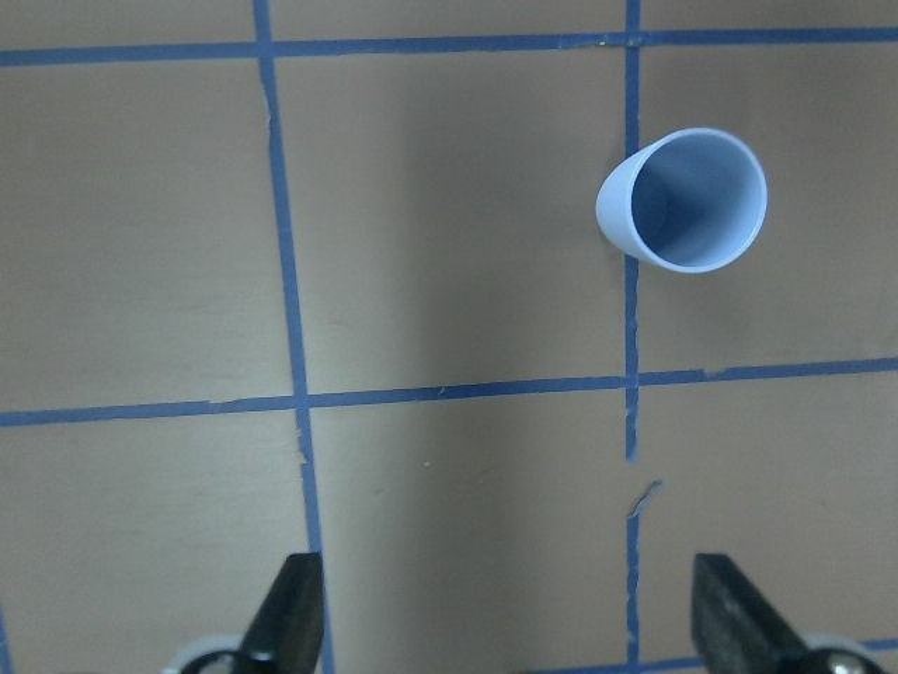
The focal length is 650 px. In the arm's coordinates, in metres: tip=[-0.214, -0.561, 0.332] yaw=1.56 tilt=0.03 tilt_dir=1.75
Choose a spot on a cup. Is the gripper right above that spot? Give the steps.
Cup: at (681, 204)
Where the gripper would land: (458, 370)
Error right in the picture ≈ 0.158 m
Error up in the picture ≈ 0.116 m
Picture right, in the arm's axes = (cos(yaw), sin(yaw)) = (cos(1.56), sin(1.56)) = (0.011, 1.000)
Picture up, in the arm's axes = (-sin(yaw), cos(yaw)) = (-1.000, 0.011)
Move = error right * picture right + error up * picture up = 0.158 * (0.011, 1.000) + 0.116 * (-1.000, 0.011) = (-0.114, 0.159) m
Target = tip + move = (-0.214, -0.561) + (-0.114, 0.159) = (-0.328, -0.402) m
Distance to move = sqrt((-0.114)^2 + 0.159^2) = 0.196 m
Lined up (within 0.02 m)? 0.196 >= 0.02, so no
